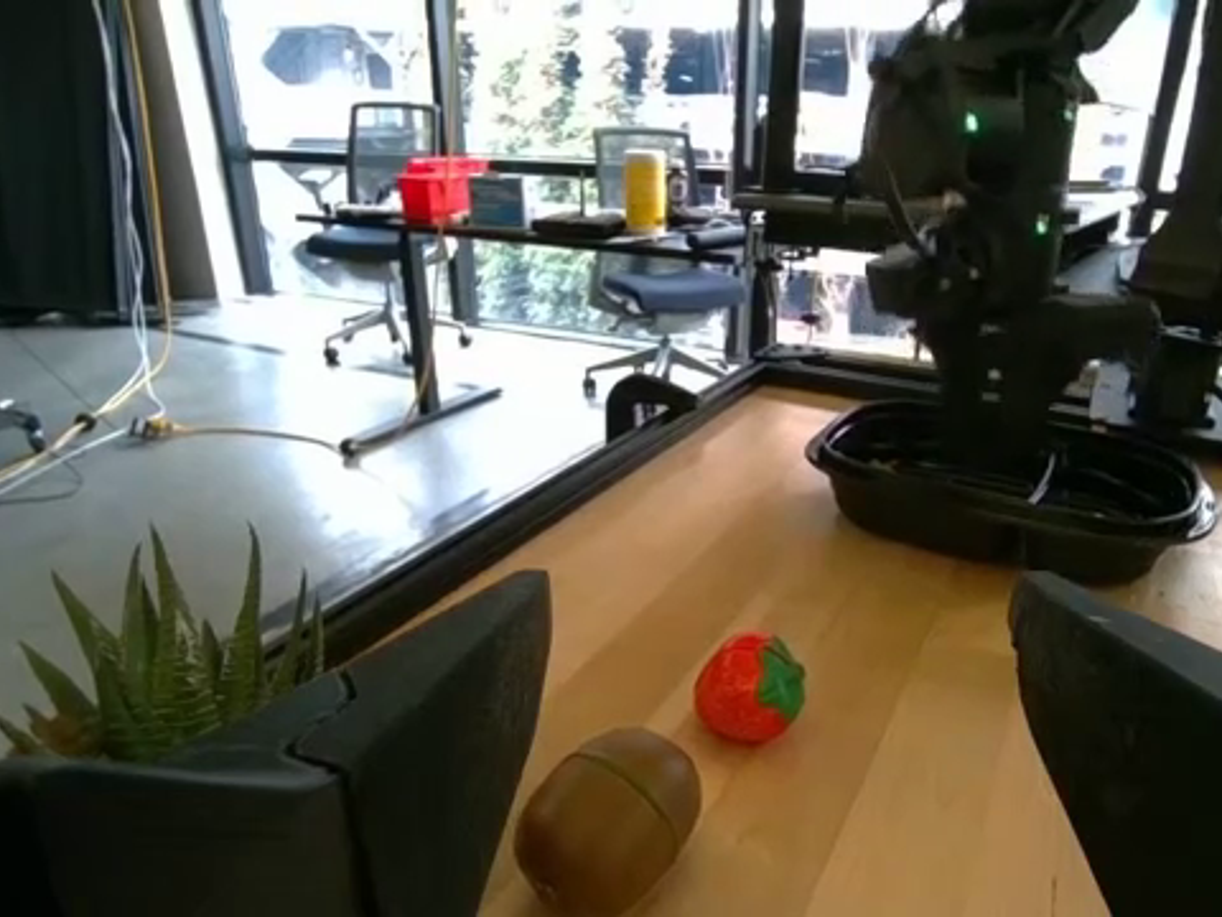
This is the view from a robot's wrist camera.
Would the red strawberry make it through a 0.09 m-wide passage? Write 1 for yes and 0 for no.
1
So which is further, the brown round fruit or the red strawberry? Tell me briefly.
The more distant is the red strawberry.
